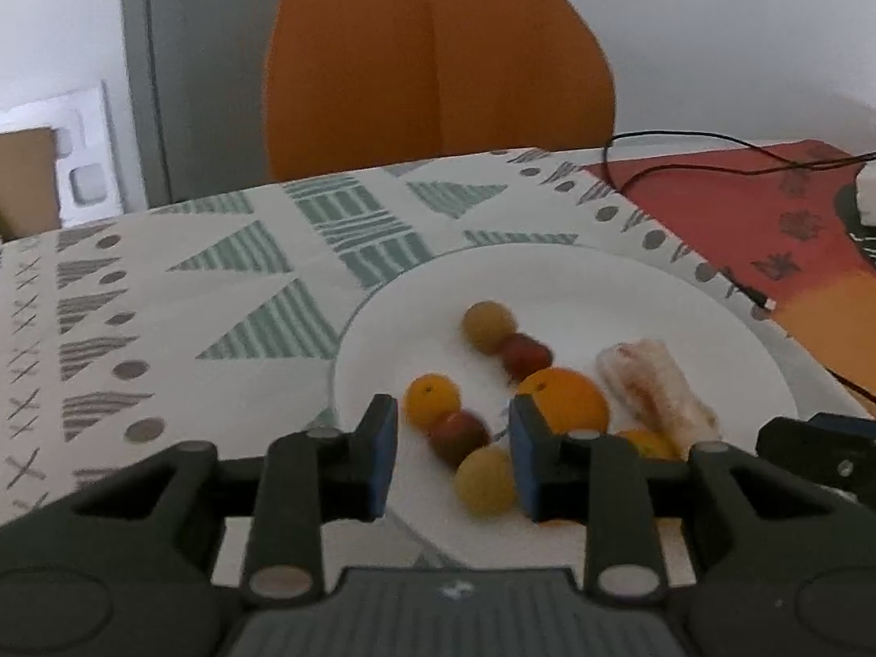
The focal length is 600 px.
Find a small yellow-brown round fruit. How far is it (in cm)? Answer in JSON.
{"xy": [486, 324], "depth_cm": 29.3}
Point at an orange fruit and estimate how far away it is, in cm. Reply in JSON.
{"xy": [570, 403], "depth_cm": 23.1}
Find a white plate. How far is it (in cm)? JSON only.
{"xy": [579, 299], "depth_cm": 31.9}
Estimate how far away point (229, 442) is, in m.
0.24
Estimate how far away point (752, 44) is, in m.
0.81
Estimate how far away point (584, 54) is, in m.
0.76
